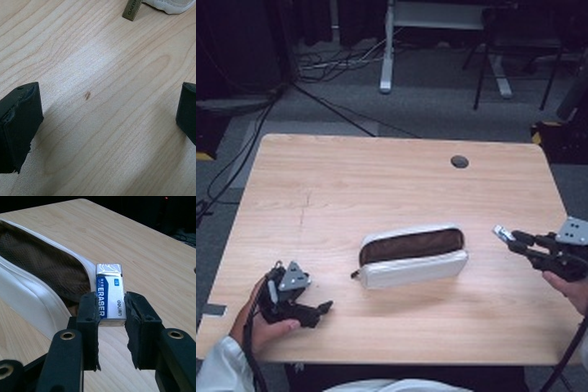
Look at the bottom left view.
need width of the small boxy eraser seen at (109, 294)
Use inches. It's about 0.6 inches across.
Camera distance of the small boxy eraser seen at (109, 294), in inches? Roughly 3.7 inches from the viewpoint.
